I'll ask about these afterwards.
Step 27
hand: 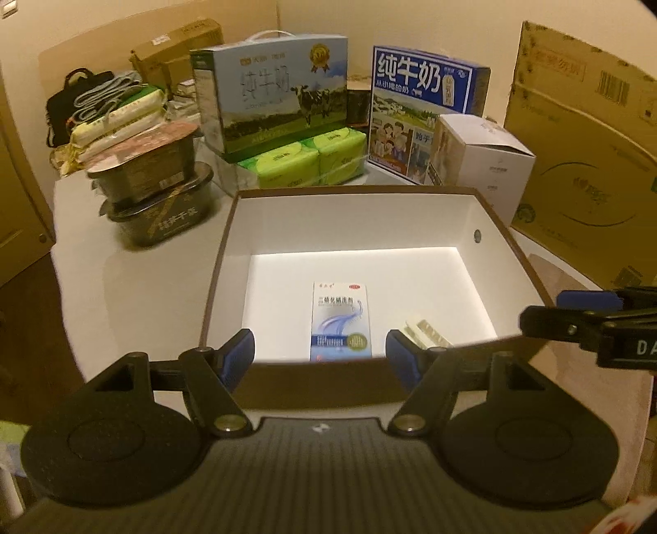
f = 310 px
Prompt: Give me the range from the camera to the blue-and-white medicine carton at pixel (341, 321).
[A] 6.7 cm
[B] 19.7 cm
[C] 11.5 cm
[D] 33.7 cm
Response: [D] 33.7 cm

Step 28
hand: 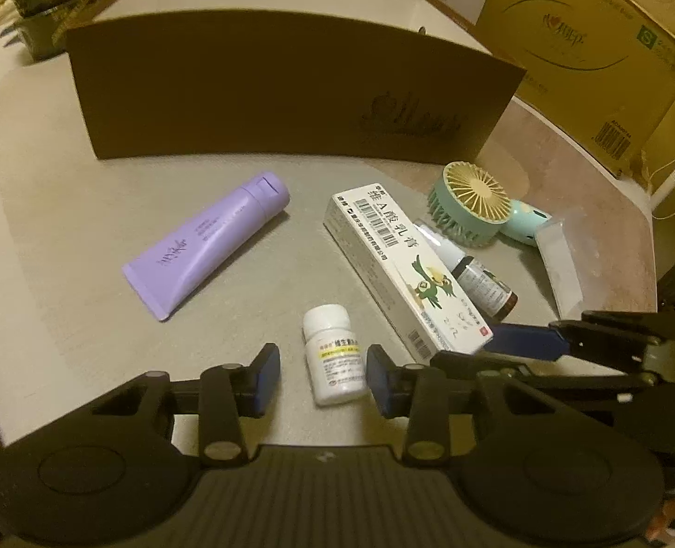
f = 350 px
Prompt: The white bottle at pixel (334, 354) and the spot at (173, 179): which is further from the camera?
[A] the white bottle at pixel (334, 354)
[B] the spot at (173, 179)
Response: [B] the spot at (173, 179)

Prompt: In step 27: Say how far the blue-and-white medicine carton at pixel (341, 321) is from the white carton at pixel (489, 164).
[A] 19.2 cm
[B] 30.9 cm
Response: [B] 30.9 cm

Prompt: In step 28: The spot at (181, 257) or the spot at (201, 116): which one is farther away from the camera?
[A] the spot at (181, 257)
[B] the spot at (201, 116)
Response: [B] the spot at (201, 116)

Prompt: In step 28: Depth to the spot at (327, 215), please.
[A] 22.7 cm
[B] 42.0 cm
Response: [A] 22.7 cm

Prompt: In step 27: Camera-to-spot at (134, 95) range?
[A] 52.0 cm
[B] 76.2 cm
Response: [B] 76.2 cm

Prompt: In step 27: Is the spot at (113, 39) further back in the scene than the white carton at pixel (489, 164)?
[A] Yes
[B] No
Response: [A] Yes

